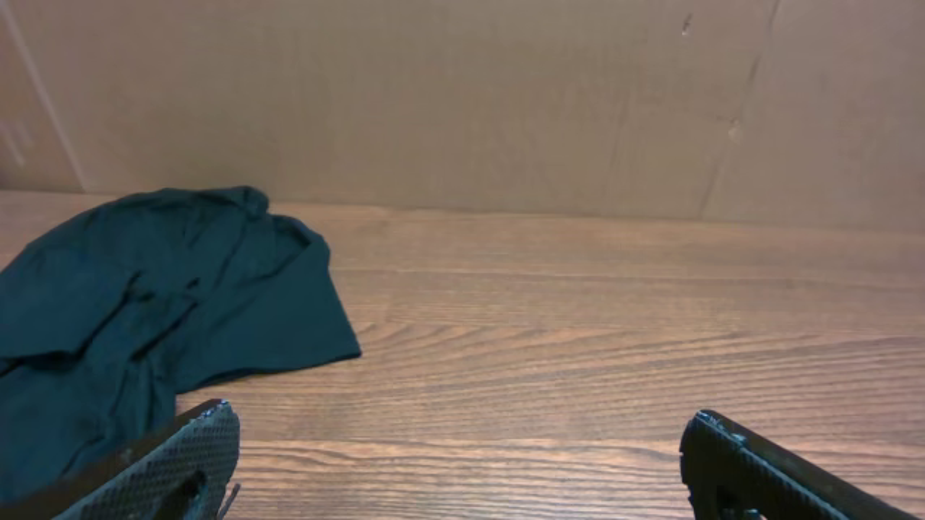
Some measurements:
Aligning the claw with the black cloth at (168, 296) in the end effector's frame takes 24.0cm left and 12.0cm down.
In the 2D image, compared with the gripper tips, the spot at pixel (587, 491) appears lower.
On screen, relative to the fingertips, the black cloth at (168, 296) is higher.
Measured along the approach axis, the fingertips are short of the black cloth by 25.5cm.
